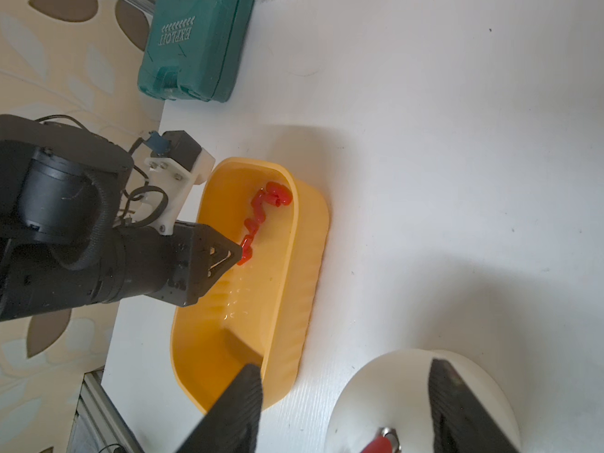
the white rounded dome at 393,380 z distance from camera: 7.0 inches
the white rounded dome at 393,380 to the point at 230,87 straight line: 17.8 inches
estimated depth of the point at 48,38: 22.5 inches
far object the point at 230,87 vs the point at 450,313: The point at 230,87
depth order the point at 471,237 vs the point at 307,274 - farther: The point at 307,274
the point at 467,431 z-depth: 2.7 inches
